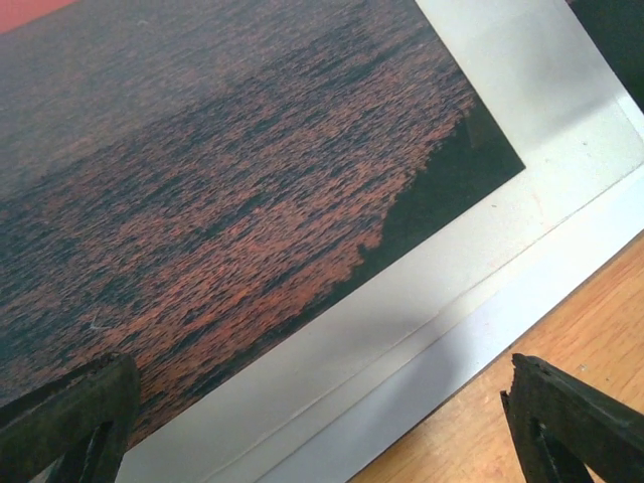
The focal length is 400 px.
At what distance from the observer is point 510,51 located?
16.3 cm

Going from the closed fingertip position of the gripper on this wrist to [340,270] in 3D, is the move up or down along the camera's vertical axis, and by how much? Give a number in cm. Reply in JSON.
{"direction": "up", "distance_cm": 2.3}

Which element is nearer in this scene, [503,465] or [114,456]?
[114,456]

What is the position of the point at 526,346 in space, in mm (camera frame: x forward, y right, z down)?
(128, 68, 35)

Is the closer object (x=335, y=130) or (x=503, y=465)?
(x=503, y=465)

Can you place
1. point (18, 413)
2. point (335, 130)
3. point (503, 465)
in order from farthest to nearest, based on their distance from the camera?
point (335, 130)
point (503, 465)
point (18, 413)

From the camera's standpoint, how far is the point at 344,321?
13.7 cm

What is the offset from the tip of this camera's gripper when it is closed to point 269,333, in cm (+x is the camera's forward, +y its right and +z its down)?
(3.9, -1.8, -0.2)

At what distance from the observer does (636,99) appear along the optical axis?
0.164 metres

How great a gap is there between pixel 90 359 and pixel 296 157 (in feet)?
0.317

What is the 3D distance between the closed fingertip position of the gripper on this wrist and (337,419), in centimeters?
4.1

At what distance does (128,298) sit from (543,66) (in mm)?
186

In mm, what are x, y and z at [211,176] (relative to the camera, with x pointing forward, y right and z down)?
(139, -38, -23)

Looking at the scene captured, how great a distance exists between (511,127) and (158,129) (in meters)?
0.136

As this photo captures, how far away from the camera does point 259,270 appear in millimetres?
137

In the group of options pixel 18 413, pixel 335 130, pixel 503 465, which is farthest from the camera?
pixel 335 130

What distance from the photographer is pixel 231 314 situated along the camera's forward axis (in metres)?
0.134

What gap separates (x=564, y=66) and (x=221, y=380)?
18.5 cm

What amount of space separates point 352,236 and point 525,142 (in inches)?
3.21

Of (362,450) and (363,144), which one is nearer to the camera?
(362,450)

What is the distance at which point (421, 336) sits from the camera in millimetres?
135

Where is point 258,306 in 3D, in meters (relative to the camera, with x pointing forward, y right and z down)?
(0.135, -0.021, 0.023)

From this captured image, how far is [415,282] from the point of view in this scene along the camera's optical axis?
141mm

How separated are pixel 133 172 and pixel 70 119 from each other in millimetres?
29

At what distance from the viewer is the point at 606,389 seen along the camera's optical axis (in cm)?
12.9

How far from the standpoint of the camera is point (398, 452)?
12.4 centimetres

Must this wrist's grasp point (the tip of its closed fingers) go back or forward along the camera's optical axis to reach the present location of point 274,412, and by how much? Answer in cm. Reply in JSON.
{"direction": "forward", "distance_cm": 3.4}
